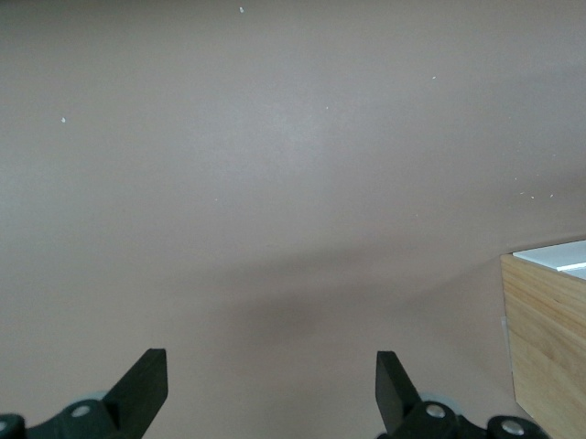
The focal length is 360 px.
Is the spot at pixel (15, 178) more than 20cm from where the picture was taken?
Answer: Yes
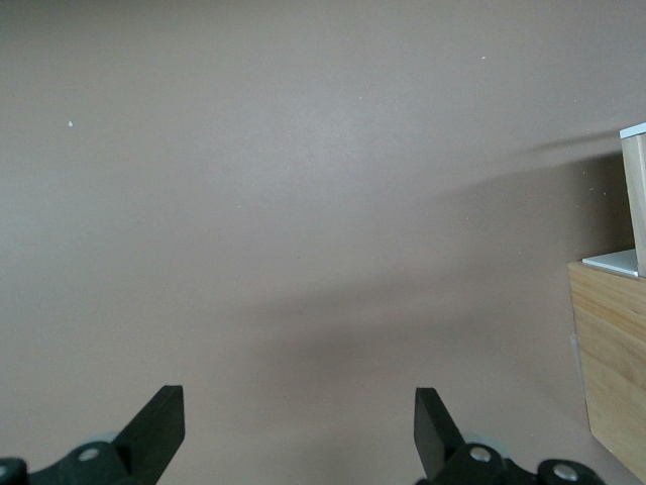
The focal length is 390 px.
Is the spot at pixel (113, 285) more than 100cm from where the picture was taken?
Answer: No
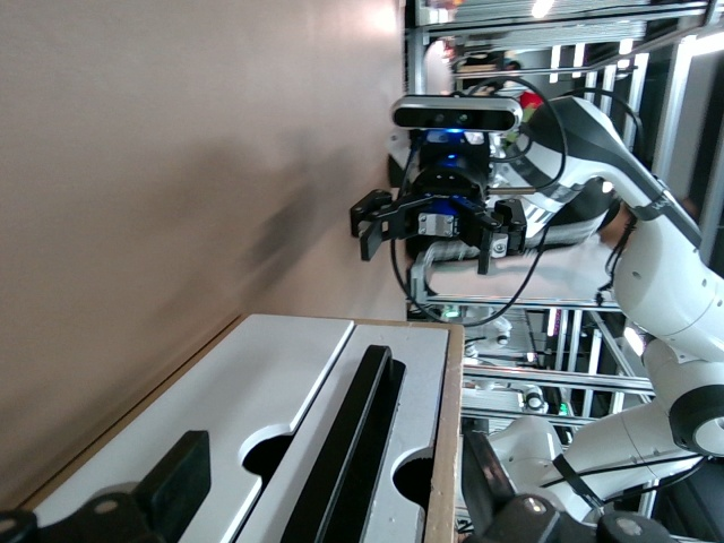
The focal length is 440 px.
Is the spot at pixel (214, 312) more than 18cm from where the picture was taken?
Answer: Yes
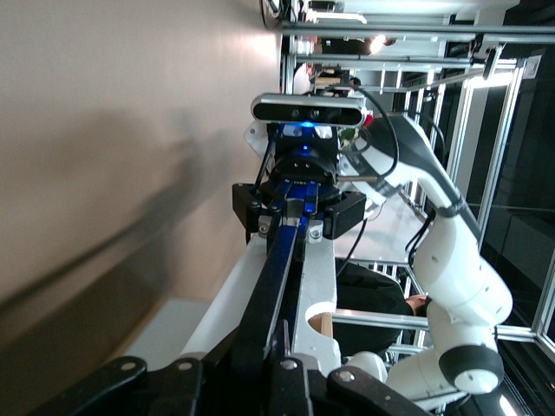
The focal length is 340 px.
Is the spot at pixel (42, 74) more than 40cm from where the picture was taken?
Answer: No
